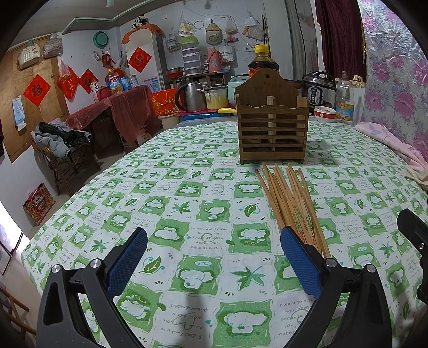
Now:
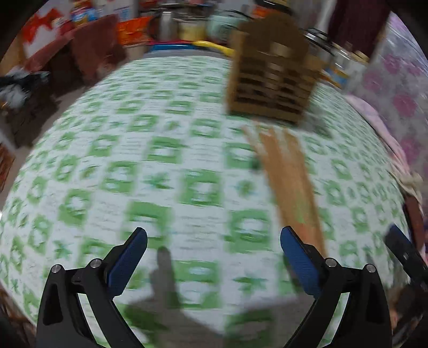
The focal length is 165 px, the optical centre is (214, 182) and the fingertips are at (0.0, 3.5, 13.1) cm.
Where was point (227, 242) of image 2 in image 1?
[229, 244]
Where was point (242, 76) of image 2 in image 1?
[245, 130]
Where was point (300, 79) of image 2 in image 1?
[294, 120]
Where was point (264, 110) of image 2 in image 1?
[270, 154]
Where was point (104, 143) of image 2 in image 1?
[145, 186]
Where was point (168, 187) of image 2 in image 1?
[189, 211]
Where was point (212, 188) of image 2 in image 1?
[222, 210]
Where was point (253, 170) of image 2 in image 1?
[258, 197]
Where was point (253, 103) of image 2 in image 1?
[259, 151]
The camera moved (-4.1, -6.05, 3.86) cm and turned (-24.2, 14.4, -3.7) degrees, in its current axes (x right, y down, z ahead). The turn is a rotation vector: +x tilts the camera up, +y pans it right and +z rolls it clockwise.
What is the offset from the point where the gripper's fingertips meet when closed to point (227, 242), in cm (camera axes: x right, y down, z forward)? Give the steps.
In image 1: (229, 244)
Lens distortion: small
Without the rotation = (229, 244) rotated by (24.2, -14.4, 3.7) degrees = (185, 171)
Shift in y = 171 - 242 = -71 px
Pixels from centre = 171 - 182 = -11 px
Depth = (focal length * move down - pixels from centre * move ahead) / shift = (165 * (-6.05) - (-11) * 3.86) / (-71) = (-998.25 - (-42.46)) / (-71) = -955.79 / (-71) = 13.5 cm
Right of the camera: about 1.0 cm
Down from the camera: about 5.1 cm
From the fingertips = (right, down, depth) - fingertips = (1.0, 5.1, 13.5) - (0.0, 3.5, 13.1) = (1.0, 1.6, 0.4) cm
Between the fingers? maybe
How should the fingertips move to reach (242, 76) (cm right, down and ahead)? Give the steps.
In image 1: (245, 130)
Lens distortion: too large to triangulate
Estimated depth: about 19.5 cm
Right of the camera: about 3.9 cm
Down from the camera: about -14.9 cm
From the fingertips = (right, down, depth) - fingertips = (3.9, -14.9, 19.5) - (0.0, 3.5, 13.1) = (3.9, -18.4, 6.4) cm
Between the fingers? no
